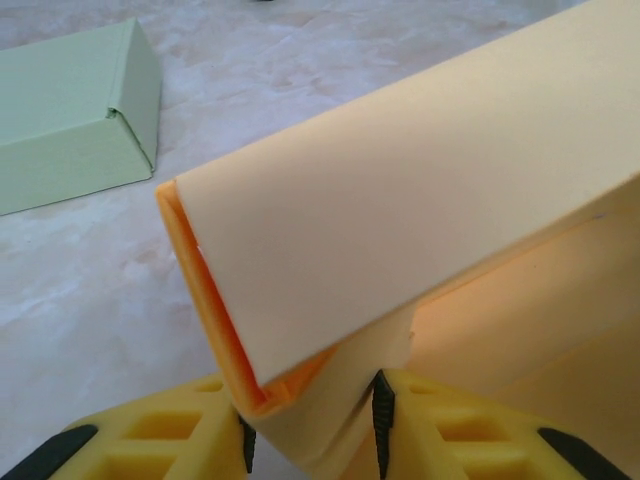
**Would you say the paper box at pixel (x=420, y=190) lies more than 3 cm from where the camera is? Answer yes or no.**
yes

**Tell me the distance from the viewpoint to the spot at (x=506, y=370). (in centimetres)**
about 13.3 cm

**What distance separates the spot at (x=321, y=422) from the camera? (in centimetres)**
about 8.4 cm

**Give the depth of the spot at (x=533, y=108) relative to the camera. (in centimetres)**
about 7.7 cm

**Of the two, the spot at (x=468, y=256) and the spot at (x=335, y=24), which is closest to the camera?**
the spot at (x=468, y=256)

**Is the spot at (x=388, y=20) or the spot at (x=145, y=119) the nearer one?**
the spot at (x=145, y=119)

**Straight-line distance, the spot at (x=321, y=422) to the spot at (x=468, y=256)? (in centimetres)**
about 4.8 cm

